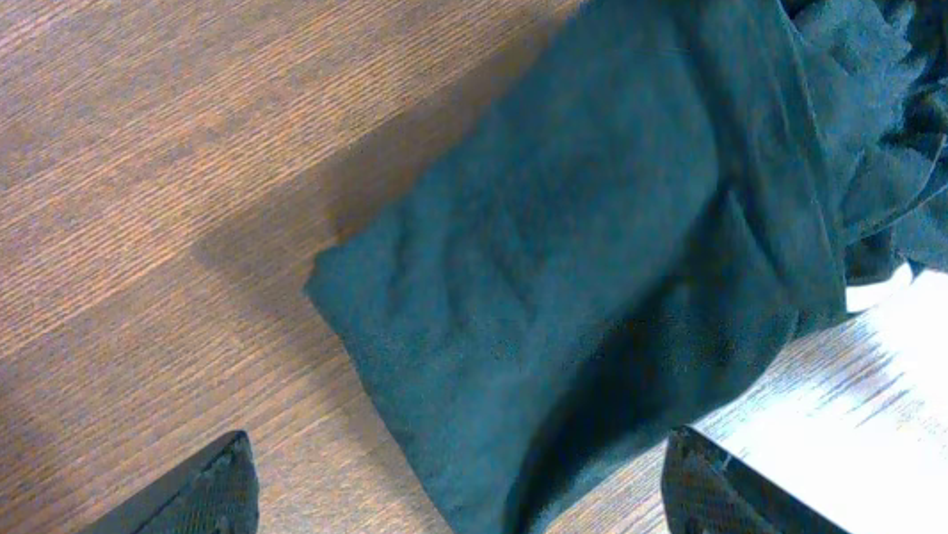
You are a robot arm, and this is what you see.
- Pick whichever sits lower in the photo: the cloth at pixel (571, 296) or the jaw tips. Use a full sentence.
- The jaw tips are lower in the photo.
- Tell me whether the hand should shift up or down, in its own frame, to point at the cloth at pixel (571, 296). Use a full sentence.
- In gripper coordinates, pointing straight at the cloth at pixel (571, 296) requires the gripper to move down.
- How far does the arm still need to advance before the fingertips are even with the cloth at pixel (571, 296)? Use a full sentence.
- For the fingertips to be even with the cloth at pixel (571, 296), the arm must advance 162 mm.
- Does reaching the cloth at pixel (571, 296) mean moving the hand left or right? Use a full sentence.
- In the photo, the cloth at pixel (571, 296) is found to the right of the gripper.
